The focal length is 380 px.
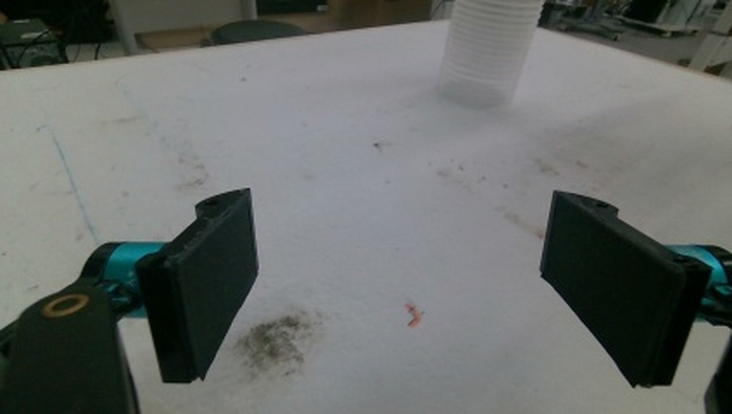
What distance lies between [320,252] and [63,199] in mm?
137

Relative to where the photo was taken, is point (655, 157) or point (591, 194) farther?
point (655, 157)

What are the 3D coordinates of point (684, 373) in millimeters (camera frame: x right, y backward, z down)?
(125, -146, 65)

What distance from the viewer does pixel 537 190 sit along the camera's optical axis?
23.5 cm

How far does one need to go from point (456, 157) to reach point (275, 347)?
0.18 meters

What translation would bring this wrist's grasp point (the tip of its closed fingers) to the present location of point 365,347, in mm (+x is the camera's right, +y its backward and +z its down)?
(-10, -28, 46)

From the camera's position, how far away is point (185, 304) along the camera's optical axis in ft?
0.21

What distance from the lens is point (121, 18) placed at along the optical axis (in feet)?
4.73

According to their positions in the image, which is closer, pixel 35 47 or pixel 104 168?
pixel 104 168

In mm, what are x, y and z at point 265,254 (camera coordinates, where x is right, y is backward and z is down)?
(-47, -174, 22)

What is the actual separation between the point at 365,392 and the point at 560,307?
0.10m

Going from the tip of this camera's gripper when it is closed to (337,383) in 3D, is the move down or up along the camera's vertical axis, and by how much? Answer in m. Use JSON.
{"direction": "down", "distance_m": 0.054}

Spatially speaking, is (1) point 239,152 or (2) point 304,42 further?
(2) point 304,42

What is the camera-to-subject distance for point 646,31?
3662 mm

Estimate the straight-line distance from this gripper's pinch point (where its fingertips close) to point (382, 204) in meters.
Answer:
0.10

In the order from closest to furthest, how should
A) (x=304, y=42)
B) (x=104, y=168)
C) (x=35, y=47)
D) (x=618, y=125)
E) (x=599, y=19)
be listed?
(x=104, y=168) → (x=618, y=125) → (x=304, y=42) → (x=35, y=47) → (x=599, y=19)

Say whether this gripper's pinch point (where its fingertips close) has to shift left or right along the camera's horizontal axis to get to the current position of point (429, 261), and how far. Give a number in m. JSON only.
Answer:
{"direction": "right", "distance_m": 0.020}

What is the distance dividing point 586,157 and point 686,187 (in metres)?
0.07

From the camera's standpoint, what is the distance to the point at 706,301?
69mm

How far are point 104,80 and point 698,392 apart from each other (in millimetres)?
419

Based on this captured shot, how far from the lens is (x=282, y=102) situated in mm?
303

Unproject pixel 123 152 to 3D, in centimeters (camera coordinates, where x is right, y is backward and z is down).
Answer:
(-14.9, -22.8, -3.3)

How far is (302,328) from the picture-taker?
14.6 cm

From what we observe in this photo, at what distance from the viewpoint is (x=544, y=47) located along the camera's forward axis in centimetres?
52.3

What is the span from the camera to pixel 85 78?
308 millimetres

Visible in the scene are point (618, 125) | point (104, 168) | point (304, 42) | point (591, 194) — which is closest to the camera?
point (104, 168)

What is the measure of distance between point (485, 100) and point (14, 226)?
0.32 m
